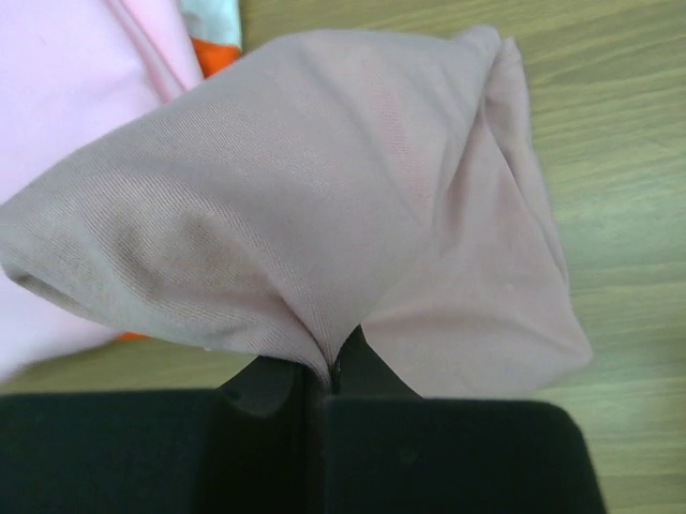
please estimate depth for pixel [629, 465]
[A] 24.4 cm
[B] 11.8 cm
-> A
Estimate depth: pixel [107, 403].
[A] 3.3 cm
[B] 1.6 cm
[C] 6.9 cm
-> A
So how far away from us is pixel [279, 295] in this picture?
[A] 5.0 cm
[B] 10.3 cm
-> B
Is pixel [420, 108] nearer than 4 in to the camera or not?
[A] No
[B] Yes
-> A
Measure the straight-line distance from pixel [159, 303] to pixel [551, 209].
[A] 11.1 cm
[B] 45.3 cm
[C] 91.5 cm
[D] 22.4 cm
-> D
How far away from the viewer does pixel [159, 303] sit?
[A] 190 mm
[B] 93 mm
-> B
